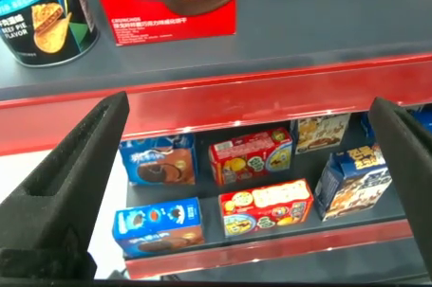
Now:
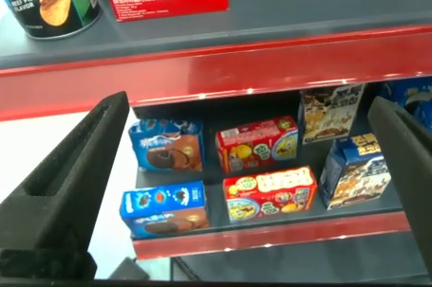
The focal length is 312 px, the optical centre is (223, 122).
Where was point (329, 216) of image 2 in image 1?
[324, 228]
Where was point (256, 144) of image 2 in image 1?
[250, 157]
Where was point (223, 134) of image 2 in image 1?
[217, 147]
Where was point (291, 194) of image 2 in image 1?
[287, 208]
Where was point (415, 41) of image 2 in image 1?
[426, 68]
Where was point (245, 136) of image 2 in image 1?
[239, 149]
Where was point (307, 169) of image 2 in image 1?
[303, 182]
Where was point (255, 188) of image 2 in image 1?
[252, 203]
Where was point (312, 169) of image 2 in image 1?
[308, 181]
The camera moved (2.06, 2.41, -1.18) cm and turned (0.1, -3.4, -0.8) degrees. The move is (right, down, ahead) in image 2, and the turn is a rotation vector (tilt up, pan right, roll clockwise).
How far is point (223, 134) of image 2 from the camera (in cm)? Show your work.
Match in image 1: (217, 147)
Lens distortion: small
With the camera's turn undone = (217, 147) rotated by (-0.1, 3.4, 0.8) degrees = (235, 148)
Parallax in y = 148 − 134 = 14 px
Pixels from centre = 148 − 122 = 26 px
Depth = (focal length × move down − pixels from centre × move ahead) / parallax = (312 × 2.41 − 26 × (-1.18)) / 14 = (751.92 − (-30.68)) / 14 = 782.6 / 14 = 55.9 cm
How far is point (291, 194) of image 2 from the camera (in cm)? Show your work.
Match in image 1: (287, 208)
Lens distortion: small
With the camera's turn undone = (287, 208) rotated by (-0.1, 3.4, 0.8) degrees = (305, 211)
Parallax in y = 211 − 194 = 17 px
Pixels from centre = 211 − 122 = 89 px
Depth = (focal length × move down − pixels from centre × move ahead) / parallax = (312 × 2.41 − 89 × (-1.18)) / 17 = (751.92 − (-105.02)) / 17 = 856.94 / 17 = 50.4 cm
